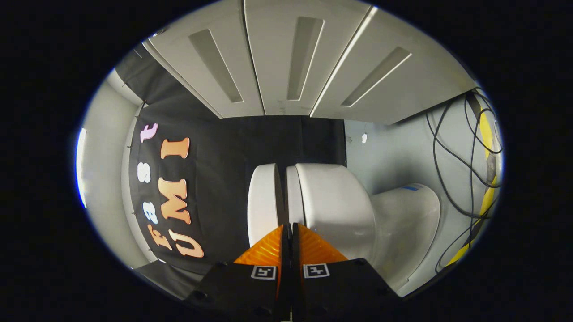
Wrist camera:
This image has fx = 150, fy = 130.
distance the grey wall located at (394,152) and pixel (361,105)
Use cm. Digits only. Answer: 30.8
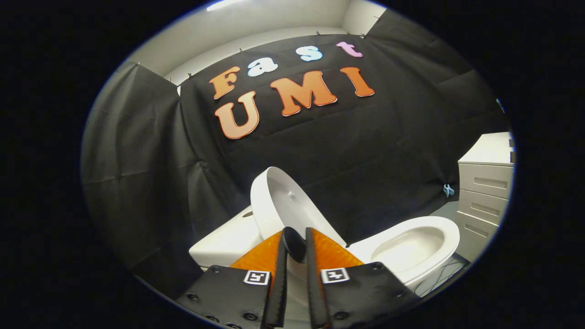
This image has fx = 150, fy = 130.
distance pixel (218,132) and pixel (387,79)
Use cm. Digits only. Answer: 144.1
